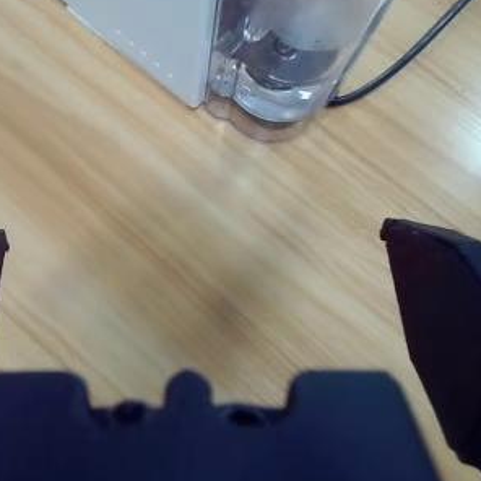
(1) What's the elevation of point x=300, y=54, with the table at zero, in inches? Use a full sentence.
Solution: Measured up from the table, point x=300, y=54 is at 3.3 in.
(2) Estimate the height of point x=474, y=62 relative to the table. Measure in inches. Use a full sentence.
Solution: Relative to the table, the height of point x=474, y=62 is 0.0 in.
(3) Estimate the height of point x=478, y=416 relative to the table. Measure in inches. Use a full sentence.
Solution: Relative to the table, the height of point x=478, y=416 is 8.1 in.
